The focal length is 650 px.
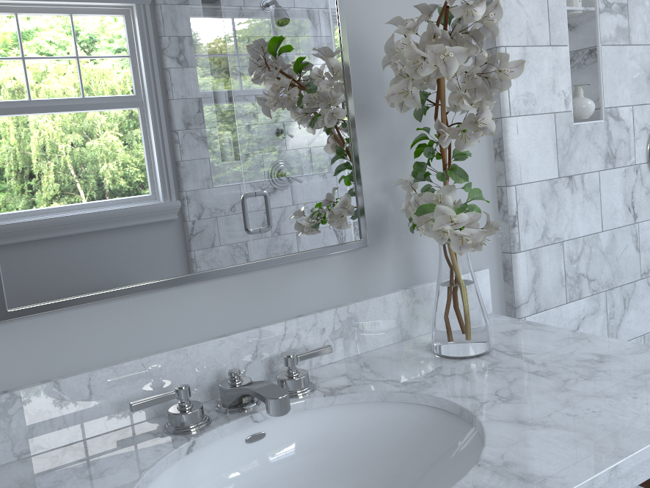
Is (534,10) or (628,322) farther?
(534,10)

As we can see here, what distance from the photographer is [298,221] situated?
1257 mm

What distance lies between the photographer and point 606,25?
434 cm

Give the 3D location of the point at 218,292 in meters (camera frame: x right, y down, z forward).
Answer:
(-0.20, 0.09, 1.21)

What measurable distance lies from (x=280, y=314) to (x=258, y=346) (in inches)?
3.1

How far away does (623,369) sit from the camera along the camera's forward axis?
112 cm

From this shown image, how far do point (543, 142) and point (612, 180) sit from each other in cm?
52

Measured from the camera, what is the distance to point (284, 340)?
1.26 metres

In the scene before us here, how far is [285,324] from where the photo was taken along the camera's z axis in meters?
1.26

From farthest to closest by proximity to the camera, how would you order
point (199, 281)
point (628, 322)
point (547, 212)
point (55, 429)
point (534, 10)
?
point (534, 10), point (547, 212), point (628, 322), point (199, 281), point (55, 429)

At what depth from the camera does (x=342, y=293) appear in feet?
4.43

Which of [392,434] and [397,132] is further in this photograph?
[397,132]

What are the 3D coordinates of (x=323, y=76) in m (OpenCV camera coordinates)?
(0.00, -0.33, 1.27)

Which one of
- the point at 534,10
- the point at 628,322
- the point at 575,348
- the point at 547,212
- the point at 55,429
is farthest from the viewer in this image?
the point at 534,10

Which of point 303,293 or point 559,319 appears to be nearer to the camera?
point 303,293

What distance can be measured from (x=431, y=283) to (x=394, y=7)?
1.98ft

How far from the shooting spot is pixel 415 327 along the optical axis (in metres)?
1.44

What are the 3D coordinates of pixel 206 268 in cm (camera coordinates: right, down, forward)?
(-21, 4, 116)

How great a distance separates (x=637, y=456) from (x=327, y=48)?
877 mm

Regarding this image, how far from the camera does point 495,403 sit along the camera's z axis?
1038mm

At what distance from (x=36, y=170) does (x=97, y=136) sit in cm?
11

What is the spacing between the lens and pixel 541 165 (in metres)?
4.32

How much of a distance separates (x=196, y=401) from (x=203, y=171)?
0.40 meters
